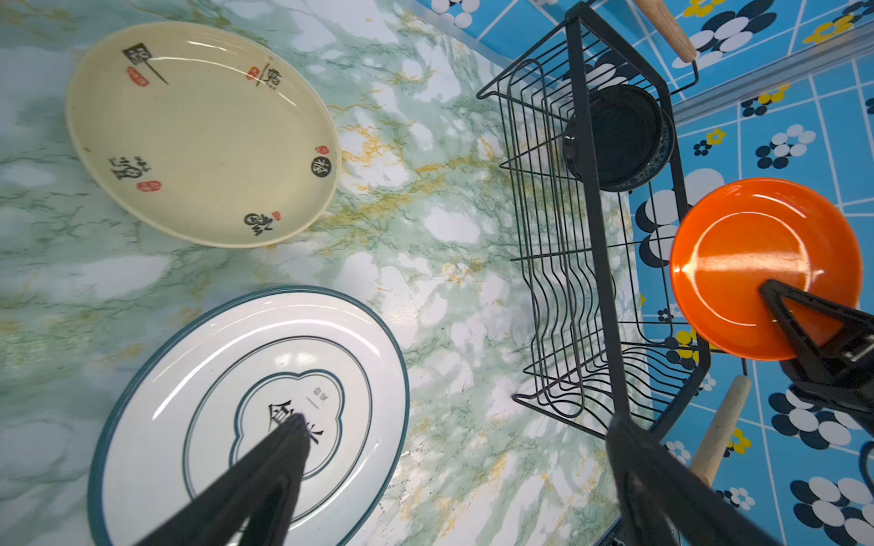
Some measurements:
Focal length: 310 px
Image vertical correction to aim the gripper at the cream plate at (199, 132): Up
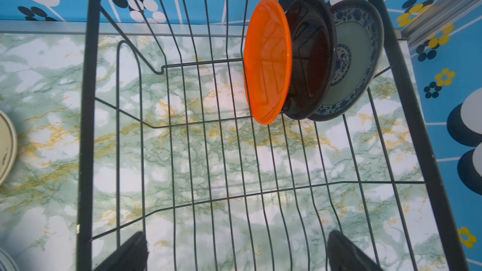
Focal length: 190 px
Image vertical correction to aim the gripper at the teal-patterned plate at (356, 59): Up
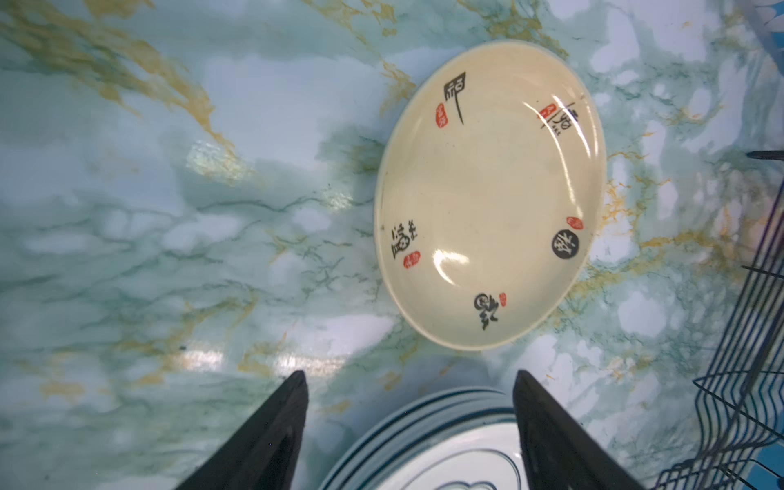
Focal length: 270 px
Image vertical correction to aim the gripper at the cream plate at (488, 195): Up
